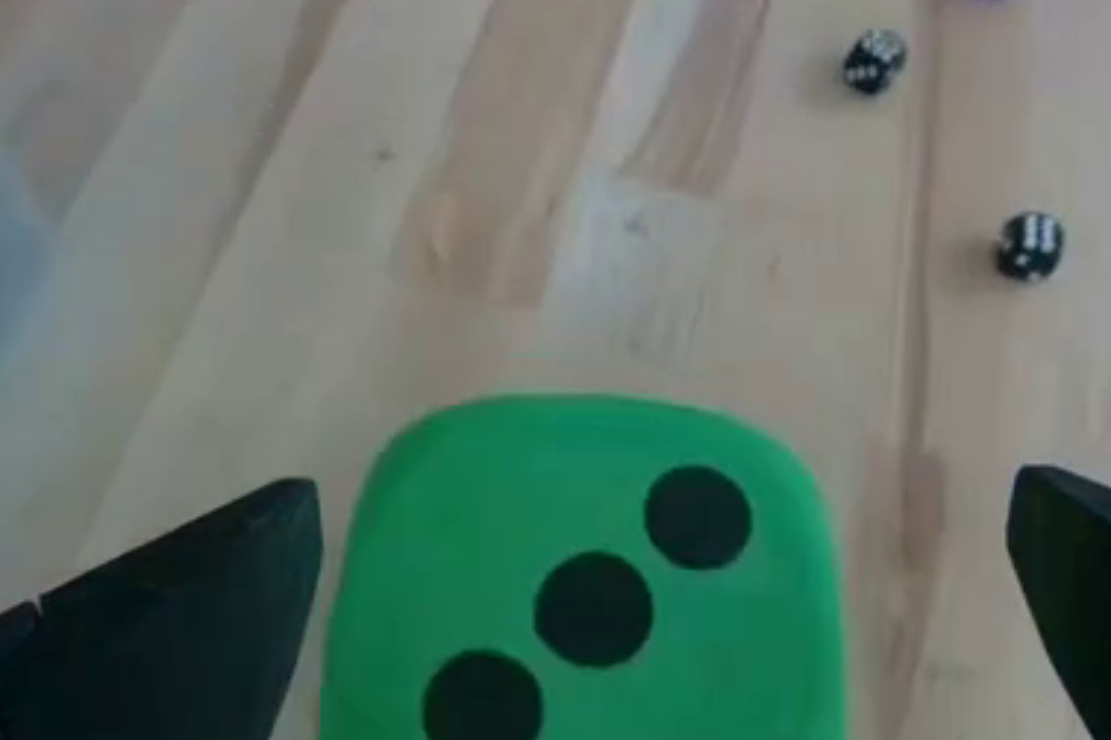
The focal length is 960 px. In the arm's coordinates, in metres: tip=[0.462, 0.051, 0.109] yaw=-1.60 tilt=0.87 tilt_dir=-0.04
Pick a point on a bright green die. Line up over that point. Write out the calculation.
Bright green die: pixel (577, 641)
Where the gripper would land: (666, 613)
Gap right in the picture ≈ -0.013 m
Gap up in the picture ≈ -0.004 m
Picture right, in the arm's axes = (cos(yaw), sin(yaw)) = (cos(-1.60), sin(-1.60)) = (-0.029, -1.000)
Picture up, in the arm's axes = (-sin(yaw), cos(yaw)) = (1.000, -0.029)
Move = gap right × picture right + gap up × picture up = -0.013 × (-0.029, -1.000) + (-0.004) × (1.000, -0.029) = (-0.004, 0.013) m
Goal = tip + move = (0.462, 0.051) + (-0.004, 0.013) = (0.458, 0.064) m
Distance to move = √((-0.004)² + 0.013²) = 0.014 m
Lined up to begin with (within 0.02 m)? 0.014 < 0.02, so yes
